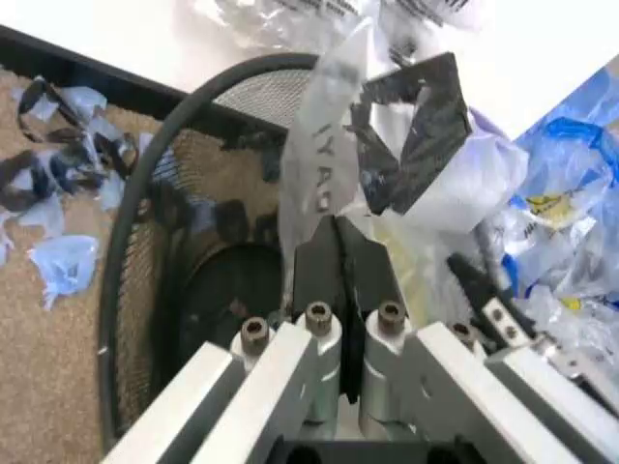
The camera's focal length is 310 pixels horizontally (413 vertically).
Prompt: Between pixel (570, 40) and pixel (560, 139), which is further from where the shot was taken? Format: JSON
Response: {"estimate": "pixel (560, 139)"}

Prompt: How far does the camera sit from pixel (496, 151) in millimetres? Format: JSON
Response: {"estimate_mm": 176}

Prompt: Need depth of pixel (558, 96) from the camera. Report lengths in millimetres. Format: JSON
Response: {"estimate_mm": 586}

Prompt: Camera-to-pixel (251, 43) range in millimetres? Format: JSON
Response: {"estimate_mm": 322}

